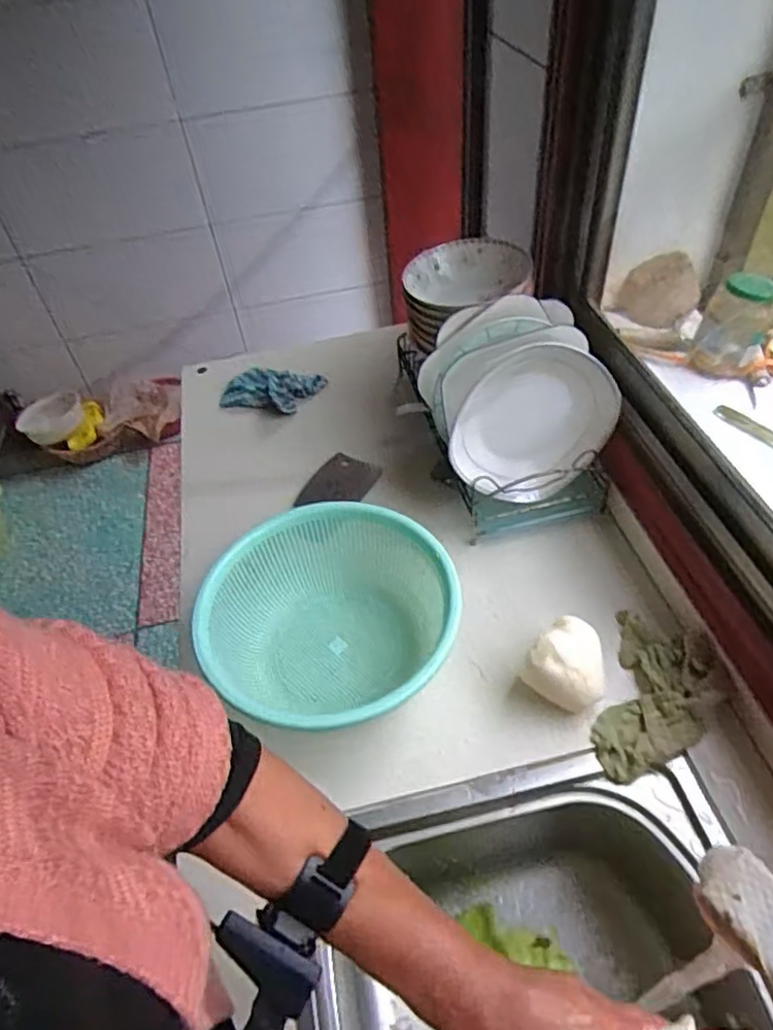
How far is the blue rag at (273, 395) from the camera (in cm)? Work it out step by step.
Endpoints: (228, 382), (319, 393)
Physical size ≈ 15.7 cm
Size in the image = √((319 − 228)² + (393 − 382)²) = 92 px
Focal length ≈ 640 px
Distance from the camera = focal length × physical size / size in the image = 640 × 15.7 / 92 = 109.2 cm
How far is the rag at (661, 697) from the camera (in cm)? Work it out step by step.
Endpoints: (653, 629), (618, 784)
Physical size ≈ 16.9 cm
Size in the image = √((653 − 618)² + (784 − 629)²) = 159 px
Distance from the camera = focal length × physical size / size in the image = 640 × 16.9 / 159 = 68.0 cm
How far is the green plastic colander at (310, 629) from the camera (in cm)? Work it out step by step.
Endpoints: (192, 615), (461, 615)
Physical size ≈ 30.3 cm
Size in the image = 461 − 192 = 269 px
Distance from the camera = focal length × physical size / size in the image = 640 × 30.3 / 269 = 72.1 cm
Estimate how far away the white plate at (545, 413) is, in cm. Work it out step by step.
Endpoints: (468, 486), (597, 359)
Physical size ≈ 22.2 cm
Size in the image = √((597 − 468)² + (486 − 359)²) = 181 px
Distance from the camera = focal length × physical size / size in the image = 640 × 22.2 / 181 = 78.5 cm
